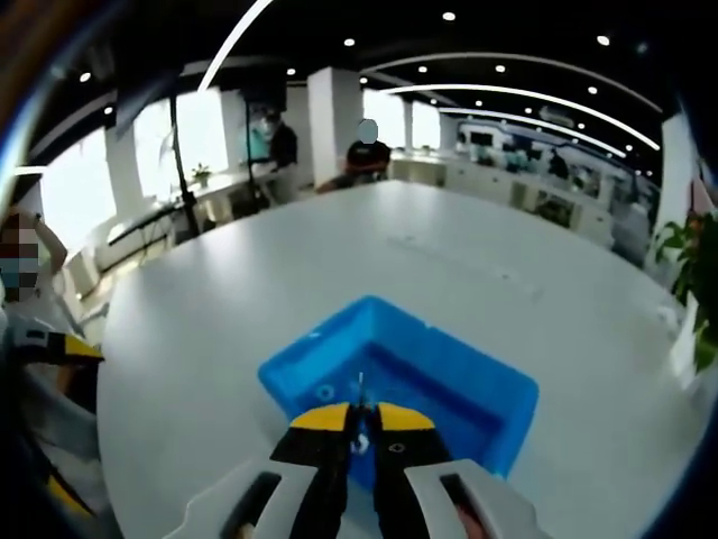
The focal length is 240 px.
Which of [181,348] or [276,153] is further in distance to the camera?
[276,153]

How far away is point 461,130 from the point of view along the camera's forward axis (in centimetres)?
424.1

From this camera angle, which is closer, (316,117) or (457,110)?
(316,117)

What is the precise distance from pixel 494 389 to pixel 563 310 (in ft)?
0.766

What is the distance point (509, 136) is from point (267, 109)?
4407 mm

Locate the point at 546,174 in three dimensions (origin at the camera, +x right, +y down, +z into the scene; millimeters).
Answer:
(3320, -1999, 2957)

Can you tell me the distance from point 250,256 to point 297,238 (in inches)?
4.25

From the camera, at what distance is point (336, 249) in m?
0.424

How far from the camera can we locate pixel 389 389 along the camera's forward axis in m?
0.191

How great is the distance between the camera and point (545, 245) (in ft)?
1.498

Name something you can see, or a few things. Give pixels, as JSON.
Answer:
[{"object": "small ring", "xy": [325, 394]}]

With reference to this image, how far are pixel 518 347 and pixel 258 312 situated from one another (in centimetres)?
31.7

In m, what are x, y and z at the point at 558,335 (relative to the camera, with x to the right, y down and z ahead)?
(0.253, 0.064, 0.225)

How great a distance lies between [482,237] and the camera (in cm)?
47.6

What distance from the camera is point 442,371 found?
18.4cm

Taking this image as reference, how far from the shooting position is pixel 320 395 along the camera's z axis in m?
0.186

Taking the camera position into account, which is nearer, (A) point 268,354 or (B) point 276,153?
(A) point 268,354

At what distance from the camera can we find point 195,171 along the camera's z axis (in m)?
2.057
